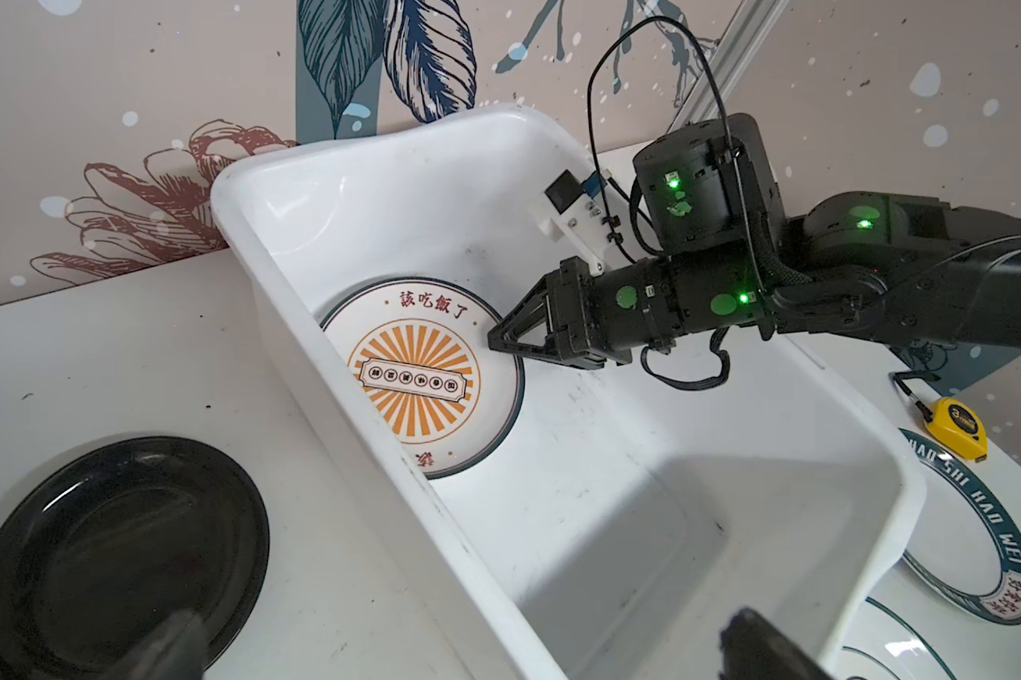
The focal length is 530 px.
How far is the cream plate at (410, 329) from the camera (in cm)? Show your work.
Actual size ≈ 17.0 cm
Edges: (382, 282), (495, 445)
Size in the image = √((495 - 382)² + (445 - 282)²) = 198 px
Depth = focal length × actual size / size in the image = 530 × 17.0 / 198 = 45.5 cm
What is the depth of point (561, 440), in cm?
46.3
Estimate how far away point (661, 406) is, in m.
0.48
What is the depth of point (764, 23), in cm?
73.5
